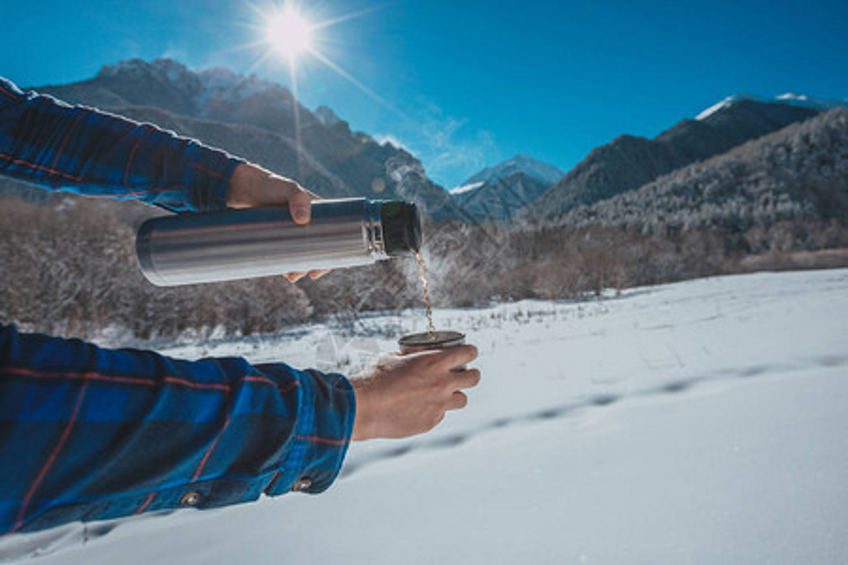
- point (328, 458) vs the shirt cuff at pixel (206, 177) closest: point (328, 458)
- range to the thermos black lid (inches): 19.5
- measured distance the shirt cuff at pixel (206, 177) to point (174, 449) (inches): 13.0
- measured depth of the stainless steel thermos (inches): 20.2
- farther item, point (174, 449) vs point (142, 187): point (142, 187)
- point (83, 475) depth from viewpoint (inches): 10.7
